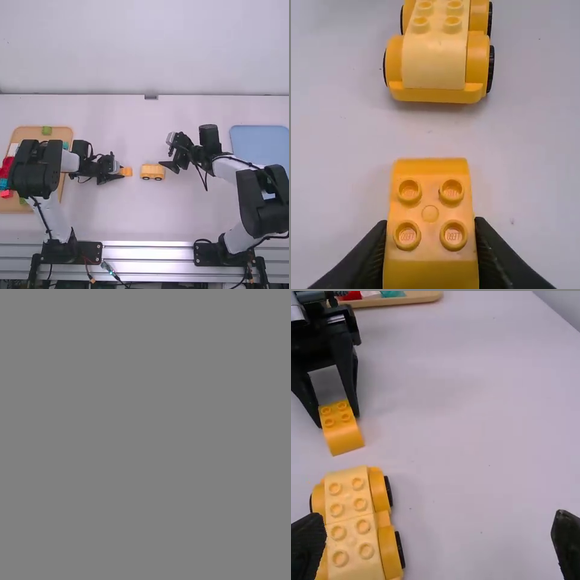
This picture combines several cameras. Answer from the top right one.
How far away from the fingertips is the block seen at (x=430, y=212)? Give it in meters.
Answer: Distance from the fingertips to the block seen at (x=430, y=212): 0.012 meters.
